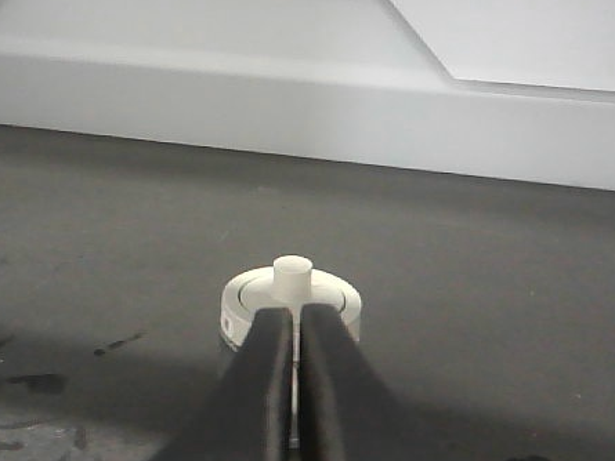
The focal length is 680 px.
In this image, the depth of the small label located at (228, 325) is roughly 38.5 cm.
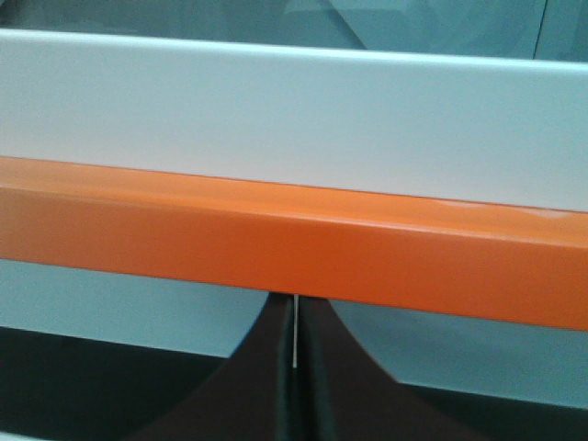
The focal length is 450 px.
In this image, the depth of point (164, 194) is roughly 11.5 cm.
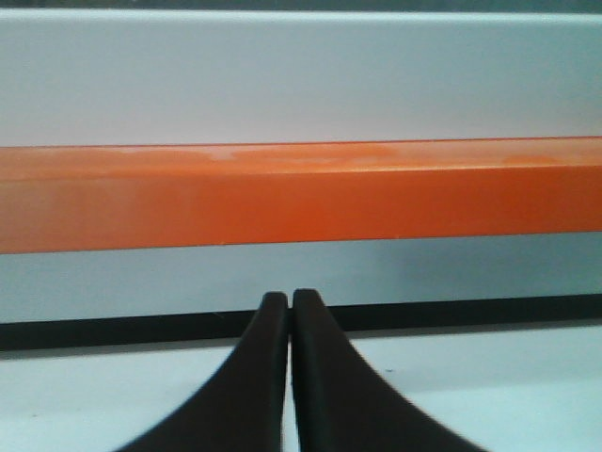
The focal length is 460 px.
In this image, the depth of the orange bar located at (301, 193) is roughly 12.8 cm.
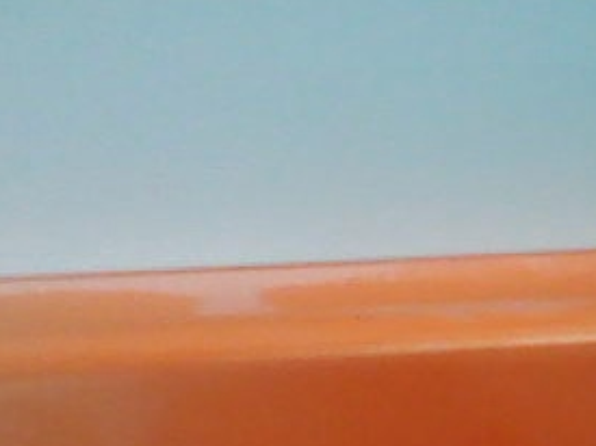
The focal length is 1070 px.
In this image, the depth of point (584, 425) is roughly 9.1 cm.
